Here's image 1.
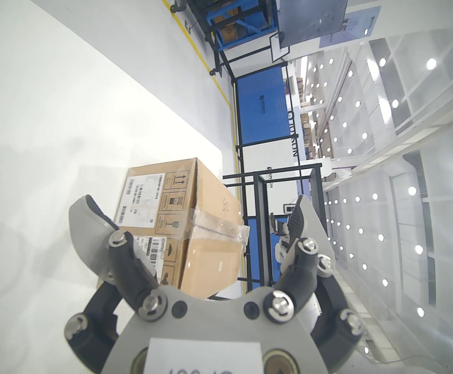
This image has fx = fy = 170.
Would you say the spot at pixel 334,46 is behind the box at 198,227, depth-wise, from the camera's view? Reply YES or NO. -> YES.
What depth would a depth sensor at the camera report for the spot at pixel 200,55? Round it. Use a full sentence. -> In this image, the depth of the spot at pixel 200,55 is roughly 2.3 m.
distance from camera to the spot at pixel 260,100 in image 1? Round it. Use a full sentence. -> The camera depth at the spot at pixel 260,100 in image 1 is 3.4 m.
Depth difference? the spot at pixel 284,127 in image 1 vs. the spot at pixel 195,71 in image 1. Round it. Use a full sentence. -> The distance from the camera to the spot at pixel 284,127 in image 1 minus the distance to the spot at pixel 195,71 in image 1 comes out to 1.0 m.
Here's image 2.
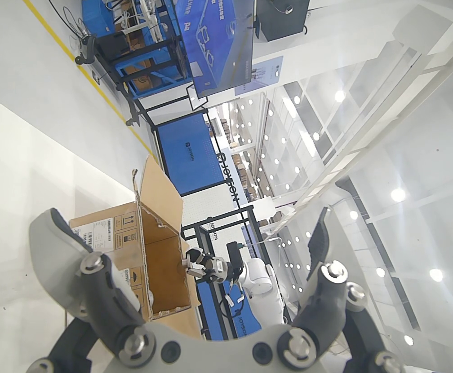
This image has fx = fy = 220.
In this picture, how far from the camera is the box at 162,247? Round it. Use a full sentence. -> The z-distance from the camera to the box at 162,247 is 0.7 m.
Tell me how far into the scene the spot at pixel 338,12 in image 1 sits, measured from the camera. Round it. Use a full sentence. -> Seen from the camera, the spot at pixel 338,12 in image 1 lies at a depth of 1.9 m.
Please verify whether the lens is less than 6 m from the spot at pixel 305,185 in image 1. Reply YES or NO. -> YES.
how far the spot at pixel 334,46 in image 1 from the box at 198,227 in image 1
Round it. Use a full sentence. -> Going straight from the spot at pixel 334,46 in image 1 to the box at 198,227 in image 1 covers 4.3 m.
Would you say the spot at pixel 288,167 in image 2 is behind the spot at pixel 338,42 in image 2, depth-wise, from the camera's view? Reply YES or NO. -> YES.
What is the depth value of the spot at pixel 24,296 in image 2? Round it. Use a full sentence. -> The distance between the camera and the spot at pixel 24,296 in image 2 comes out to 0.3 m.
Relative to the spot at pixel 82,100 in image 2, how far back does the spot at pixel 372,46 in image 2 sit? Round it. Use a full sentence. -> Seen from the camera, the spot at pixel 372,46 in image 2 lies further off than the spot at pixel 82,100 in image 2 by about 2.2 m.
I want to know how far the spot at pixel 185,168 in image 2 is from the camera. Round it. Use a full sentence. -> The spot at pixel 185,168 in image 2 lies at roughly 3.9 m from the camera.
